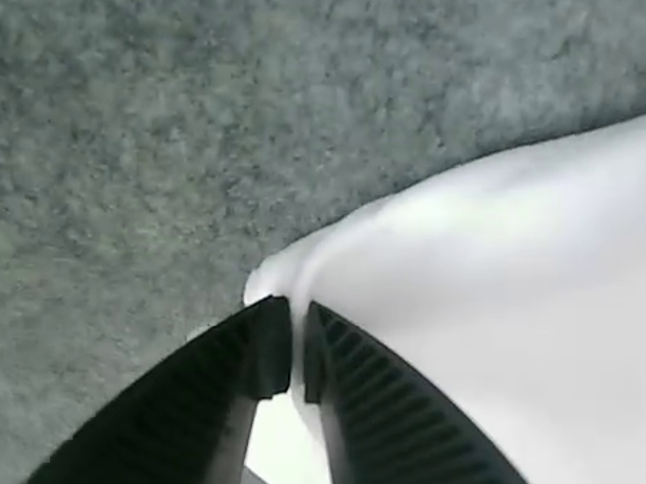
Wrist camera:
The distance from the camera to the spot at pixel (488, 127) is 12.6 centimeters.
Comparing how far the spot at pixel (14, 171) and the spot at pixel (99, 454) are from the camera, the nearer is the spot at pixel (99, 454).
Relative to the camera, the counter at (81, 41) sits at a depth of 12.3 centimeters.
In this image, the depth of the white shirt at (552, 339) is roughly 14.0 centimeters.
Along the camera's viewing axis, the spot at pixel (623, 79) is 12.0 centimeters out.
The depth at the spot at pixel (582, 125) is 12.3 centimeters.
